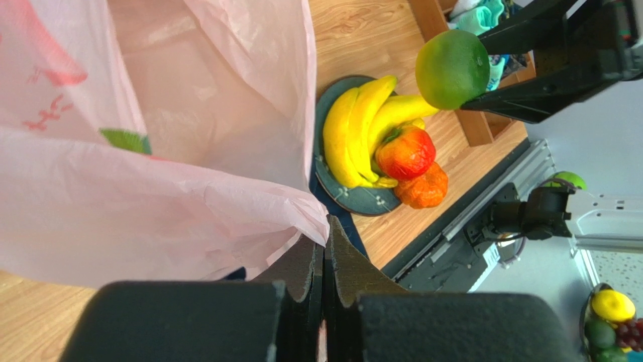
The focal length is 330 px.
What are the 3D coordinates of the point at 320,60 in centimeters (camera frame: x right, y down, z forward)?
(-0.8, -18.4, 48.4)

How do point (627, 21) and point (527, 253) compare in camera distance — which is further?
point (527, 253)

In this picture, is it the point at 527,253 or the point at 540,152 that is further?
the point at 540,152

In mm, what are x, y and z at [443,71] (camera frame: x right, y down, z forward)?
(104, -99, 287)

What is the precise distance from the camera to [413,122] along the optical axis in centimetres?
48.3

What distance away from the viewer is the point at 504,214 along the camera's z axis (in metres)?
0.63

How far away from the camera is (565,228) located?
531mm

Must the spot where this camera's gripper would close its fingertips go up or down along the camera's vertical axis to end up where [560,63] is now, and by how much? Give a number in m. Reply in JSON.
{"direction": "up", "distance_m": 0.127}

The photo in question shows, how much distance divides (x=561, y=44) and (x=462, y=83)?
99 mm

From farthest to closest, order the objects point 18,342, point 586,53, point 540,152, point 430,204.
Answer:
point 540,152 > point 430,204 > point 18,342 > point 586,53

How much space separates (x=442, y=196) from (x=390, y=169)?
0.11 meters

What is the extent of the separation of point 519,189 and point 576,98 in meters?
0.53

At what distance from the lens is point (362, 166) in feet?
1.41

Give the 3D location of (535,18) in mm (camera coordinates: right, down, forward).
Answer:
(183, -144, 281)

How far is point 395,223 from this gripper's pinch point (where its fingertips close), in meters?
0.40

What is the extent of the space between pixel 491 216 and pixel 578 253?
412 millimetres

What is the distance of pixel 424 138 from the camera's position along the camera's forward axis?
0.42 metres

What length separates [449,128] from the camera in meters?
0.63

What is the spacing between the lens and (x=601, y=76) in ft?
0.77

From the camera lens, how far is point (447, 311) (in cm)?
3.3

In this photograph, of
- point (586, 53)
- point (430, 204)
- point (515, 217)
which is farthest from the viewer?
point (515, 217)

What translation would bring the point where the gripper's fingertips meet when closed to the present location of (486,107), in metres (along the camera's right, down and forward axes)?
(0.154, -0.092, 0.161)

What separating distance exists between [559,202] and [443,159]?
0.20 metres

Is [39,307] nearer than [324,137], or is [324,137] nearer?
[39,307]

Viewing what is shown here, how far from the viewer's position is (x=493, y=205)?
65.5 centimetres

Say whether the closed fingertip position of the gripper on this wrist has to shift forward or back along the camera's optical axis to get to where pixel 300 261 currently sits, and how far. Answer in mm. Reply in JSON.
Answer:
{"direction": "back", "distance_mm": 55}

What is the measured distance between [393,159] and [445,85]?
0.14 meters
